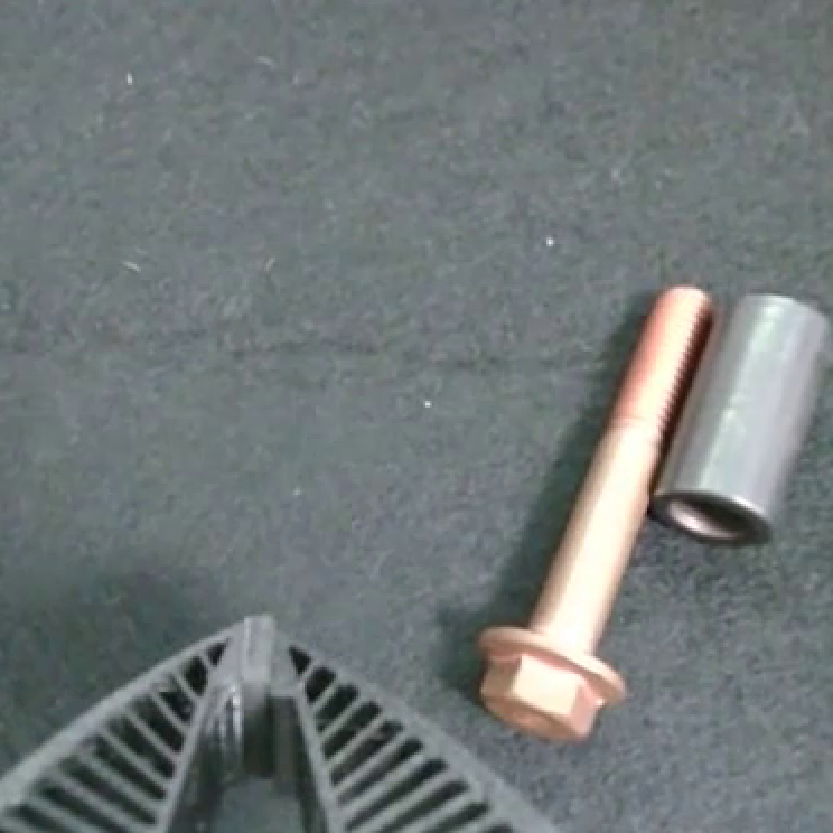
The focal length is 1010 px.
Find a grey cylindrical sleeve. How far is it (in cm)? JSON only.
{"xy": [740, 422], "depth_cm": 14.4}
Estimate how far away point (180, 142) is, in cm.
18.6
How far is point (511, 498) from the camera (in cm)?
15.8
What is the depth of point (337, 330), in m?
0.171
